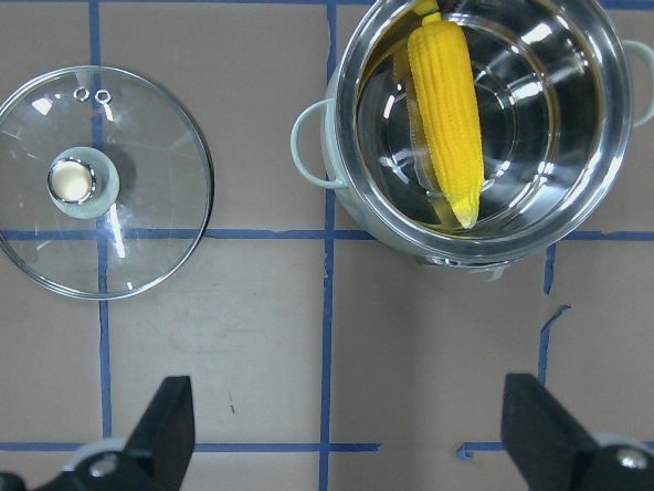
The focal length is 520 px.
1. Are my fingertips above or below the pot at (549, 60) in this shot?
The fingertips appear below the pot at (549, 60) in the shot.
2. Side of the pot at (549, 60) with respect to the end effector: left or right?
Right!
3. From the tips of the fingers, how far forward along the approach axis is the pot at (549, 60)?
The pot at (549, 60) is 34.1 cm ahead.
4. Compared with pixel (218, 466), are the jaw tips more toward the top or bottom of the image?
The jaw tips are closer to the top edge than pixel (218, 466).
